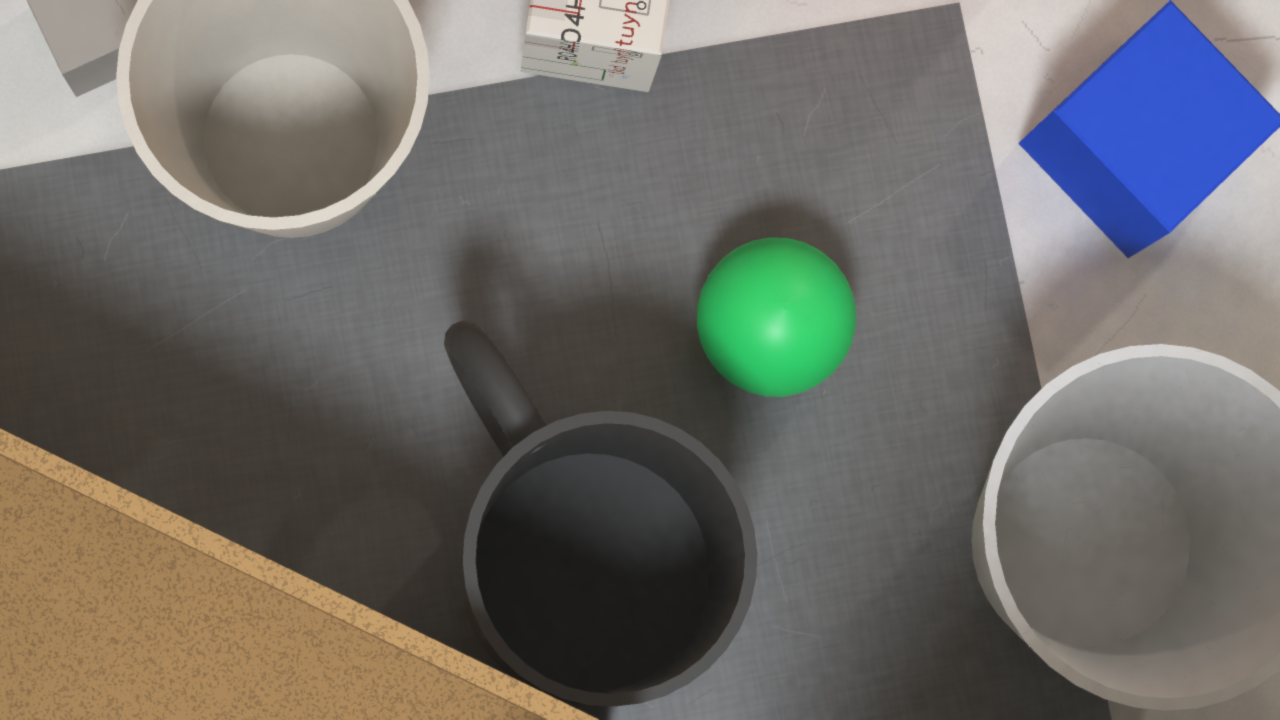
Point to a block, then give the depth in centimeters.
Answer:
[1152, 131], 69.7 centimeters

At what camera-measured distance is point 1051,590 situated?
72.1cm

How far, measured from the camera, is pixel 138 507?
590 mm

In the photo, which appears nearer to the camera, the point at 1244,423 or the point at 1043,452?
the point at 1244,423

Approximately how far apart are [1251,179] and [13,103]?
346 mm

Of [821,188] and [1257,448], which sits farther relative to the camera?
[821,188]

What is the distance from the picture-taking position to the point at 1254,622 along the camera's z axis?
671 millimetres

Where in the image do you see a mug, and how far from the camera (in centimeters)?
(598, 544), 71.3 centimeters

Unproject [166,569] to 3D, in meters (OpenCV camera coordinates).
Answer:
(-0.127, 0.056, 0.705)

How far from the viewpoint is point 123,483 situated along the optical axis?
27.93 inches

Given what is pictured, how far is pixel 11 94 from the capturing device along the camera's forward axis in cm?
72.1

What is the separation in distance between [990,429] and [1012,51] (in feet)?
0.35

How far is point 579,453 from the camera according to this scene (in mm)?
713

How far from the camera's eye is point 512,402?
641mm

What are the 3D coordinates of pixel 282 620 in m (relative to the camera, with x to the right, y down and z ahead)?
(-0.096, 0.070, 0.705)

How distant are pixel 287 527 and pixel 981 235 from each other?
208 millimetres

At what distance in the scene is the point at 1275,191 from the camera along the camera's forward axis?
2.442ft

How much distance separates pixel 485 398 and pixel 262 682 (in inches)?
4.55
